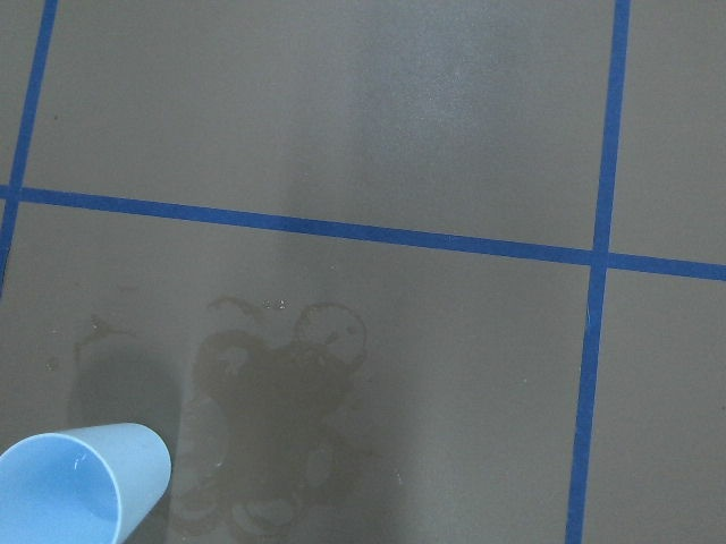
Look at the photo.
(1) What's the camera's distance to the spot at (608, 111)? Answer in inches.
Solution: 13.4 in.
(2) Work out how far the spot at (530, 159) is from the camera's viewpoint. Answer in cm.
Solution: 34.1 cm.
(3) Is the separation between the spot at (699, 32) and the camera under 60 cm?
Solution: Yes.
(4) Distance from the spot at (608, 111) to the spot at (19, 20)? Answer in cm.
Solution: 41.1 cm.
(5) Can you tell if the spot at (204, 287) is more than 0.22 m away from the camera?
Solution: Yes.
